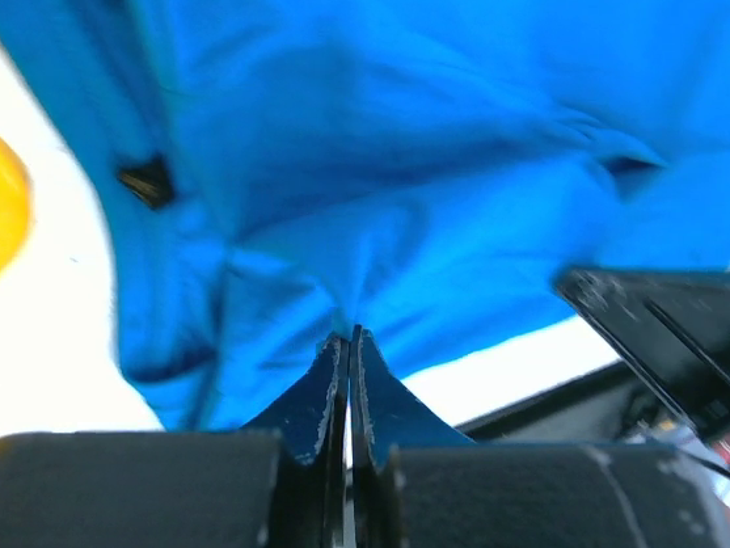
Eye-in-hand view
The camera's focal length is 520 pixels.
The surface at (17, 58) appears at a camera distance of 14 centimeters.
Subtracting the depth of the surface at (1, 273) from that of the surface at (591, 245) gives 19 centimeters.
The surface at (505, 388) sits 35 centimeters from the camera.
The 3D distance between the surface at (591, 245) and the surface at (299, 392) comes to 25 centimeters.
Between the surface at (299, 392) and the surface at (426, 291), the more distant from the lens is the surface at (426, 291).
